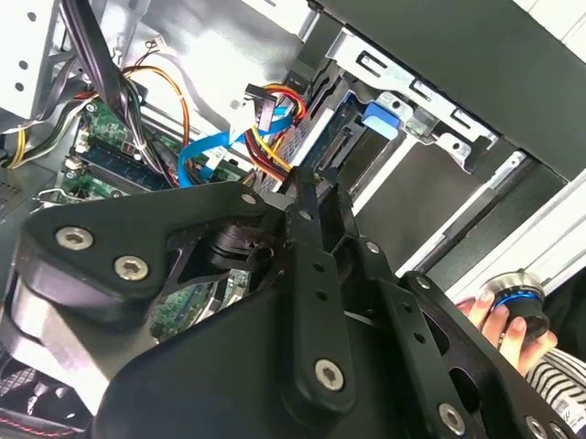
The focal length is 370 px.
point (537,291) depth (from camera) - 401 millimetres
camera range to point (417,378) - 71 millimetres
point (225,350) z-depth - 66 millimetres
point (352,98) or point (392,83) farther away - point (352,98)
